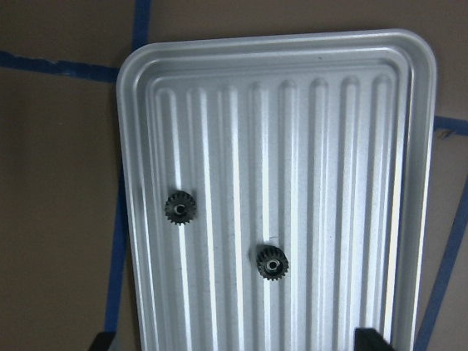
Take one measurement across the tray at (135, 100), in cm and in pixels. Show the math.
Real size: about 20.3 cm
Edge pixels: (128, 214), (426, 214)
Size in pixels = 426 - 128 = 298 px
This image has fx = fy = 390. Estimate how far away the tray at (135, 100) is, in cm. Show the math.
Depth = focal length * real size / size in pixels = 390 * 20.3 / 298 = 26.6 cm
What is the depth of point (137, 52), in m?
0.237
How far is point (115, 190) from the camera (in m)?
0.270
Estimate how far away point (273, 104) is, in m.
0.254
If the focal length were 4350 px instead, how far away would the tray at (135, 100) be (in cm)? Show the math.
Depth = focal length * real size / size in pixels = 4350 * 20.3 / 298 = 296.3 cm
